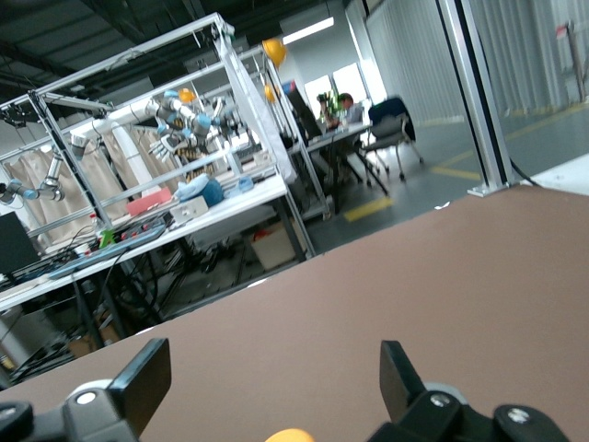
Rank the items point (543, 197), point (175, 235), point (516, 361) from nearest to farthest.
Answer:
1. point (516, 361)
2. point (543, 197)
3. point (175, 235)

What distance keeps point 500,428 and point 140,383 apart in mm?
113

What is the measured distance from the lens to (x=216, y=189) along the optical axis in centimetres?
211.8

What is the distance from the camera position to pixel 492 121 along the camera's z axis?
579 millimetres

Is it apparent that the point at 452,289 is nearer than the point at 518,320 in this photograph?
No

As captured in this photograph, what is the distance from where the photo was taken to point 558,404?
0.778 ft

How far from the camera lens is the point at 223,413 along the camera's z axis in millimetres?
355

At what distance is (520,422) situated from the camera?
3.64 inches

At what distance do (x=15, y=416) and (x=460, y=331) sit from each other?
0.334 m

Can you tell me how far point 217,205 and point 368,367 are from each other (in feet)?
5.922

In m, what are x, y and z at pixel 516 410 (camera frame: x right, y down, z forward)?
(0.060, 0.051, 0.096)

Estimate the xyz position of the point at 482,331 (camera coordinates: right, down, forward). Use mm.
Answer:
(169, 98, 323)

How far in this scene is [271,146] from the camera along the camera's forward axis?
7.486 ft

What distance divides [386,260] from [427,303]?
138 mm

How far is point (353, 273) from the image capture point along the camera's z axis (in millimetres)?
527

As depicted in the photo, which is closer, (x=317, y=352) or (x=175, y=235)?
(x=317, y=352)

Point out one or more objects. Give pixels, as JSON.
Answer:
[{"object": "orange cap", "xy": [290, 435]}]

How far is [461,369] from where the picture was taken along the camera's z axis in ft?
0.963
